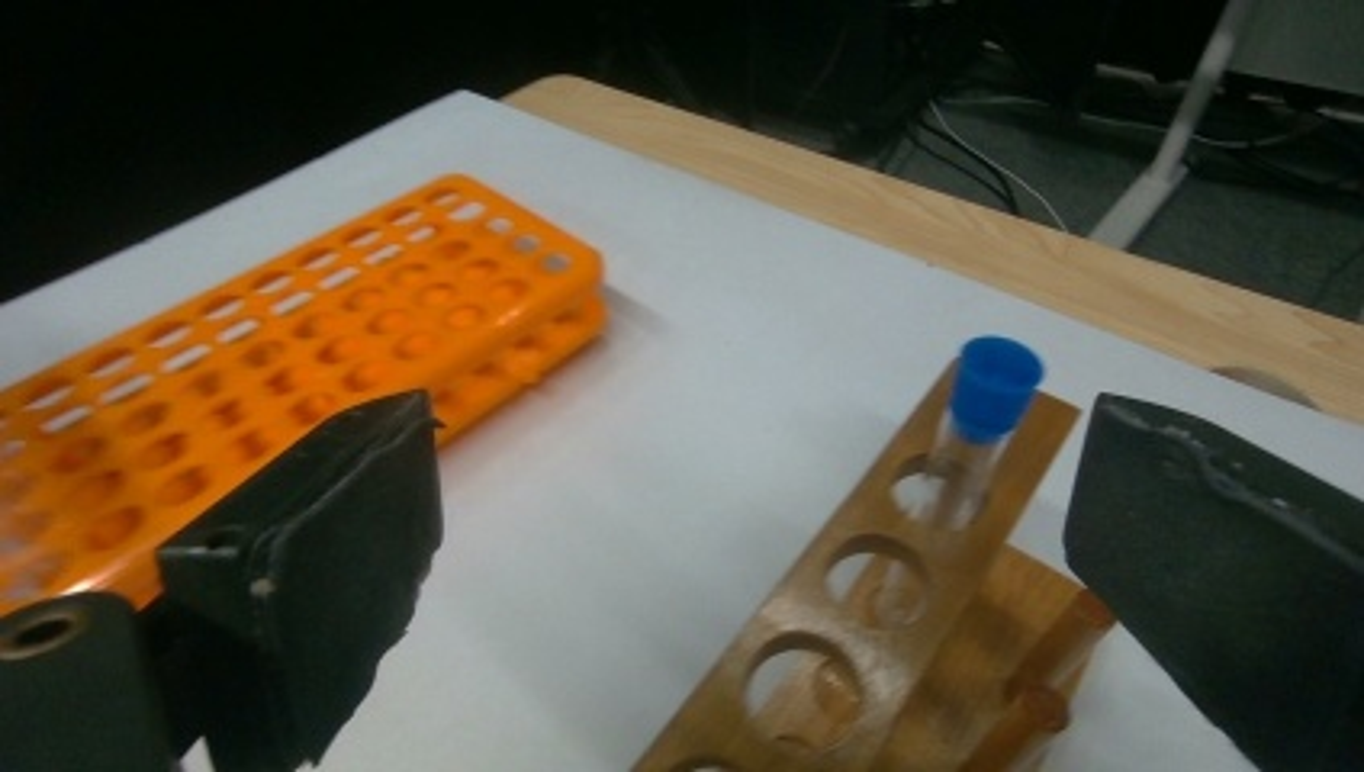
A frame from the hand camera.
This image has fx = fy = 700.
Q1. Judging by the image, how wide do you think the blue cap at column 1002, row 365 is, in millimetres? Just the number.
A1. 15

